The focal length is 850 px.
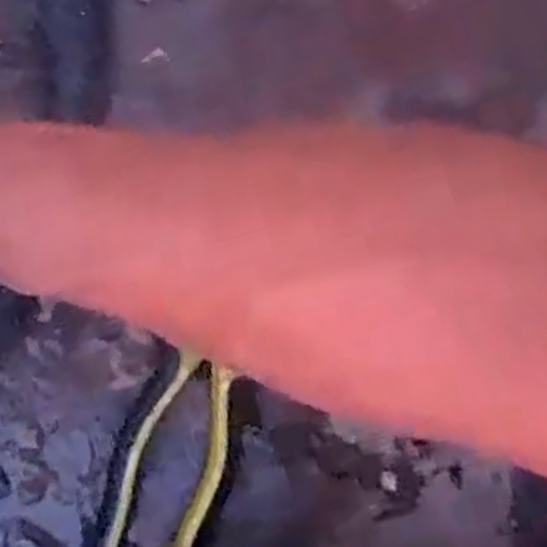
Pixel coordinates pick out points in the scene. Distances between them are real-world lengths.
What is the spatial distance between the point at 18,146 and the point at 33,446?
0.221m

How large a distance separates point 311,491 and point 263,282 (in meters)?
0.252

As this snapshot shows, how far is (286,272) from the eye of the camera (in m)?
0.231

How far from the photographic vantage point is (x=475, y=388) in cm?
23.7

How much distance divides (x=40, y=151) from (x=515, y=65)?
0.333 meters

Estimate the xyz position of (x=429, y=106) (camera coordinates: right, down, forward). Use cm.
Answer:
(8.8, -9.6, 49.9)

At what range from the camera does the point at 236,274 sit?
0.235 metres

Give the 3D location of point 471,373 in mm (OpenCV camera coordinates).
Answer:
(49, 24, 237)

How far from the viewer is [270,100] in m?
0.487

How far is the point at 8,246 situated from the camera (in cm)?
24.1

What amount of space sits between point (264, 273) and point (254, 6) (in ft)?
0.959

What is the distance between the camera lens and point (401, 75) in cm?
49.6

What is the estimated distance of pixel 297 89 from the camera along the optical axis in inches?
19.24

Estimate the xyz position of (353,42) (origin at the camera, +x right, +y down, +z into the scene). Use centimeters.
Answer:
(4.6, -13.4, 49.3)

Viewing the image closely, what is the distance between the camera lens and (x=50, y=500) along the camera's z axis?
0.425m

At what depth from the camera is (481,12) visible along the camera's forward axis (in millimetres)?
497

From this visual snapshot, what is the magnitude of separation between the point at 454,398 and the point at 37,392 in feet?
0.839
